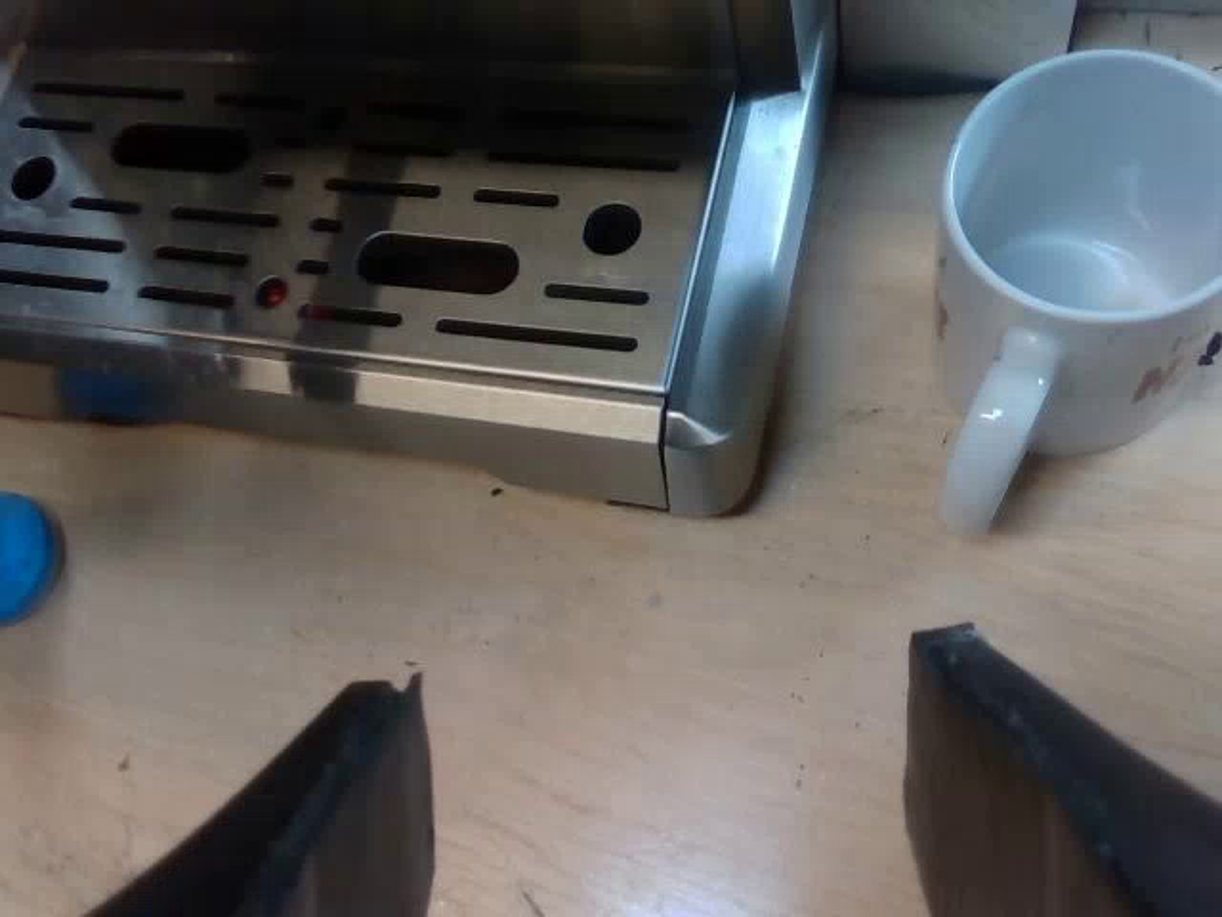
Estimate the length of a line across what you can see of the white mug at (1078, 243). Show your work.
Actual size ~ 12.0 cm
Edge pixels: (1078, 54), (1078, 455)
Size in pixels = 455 - 54 = 401 px
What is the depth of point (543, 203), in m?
0.39
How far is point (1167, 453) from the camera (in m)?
0.37
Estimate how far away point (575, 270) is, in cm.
36.8
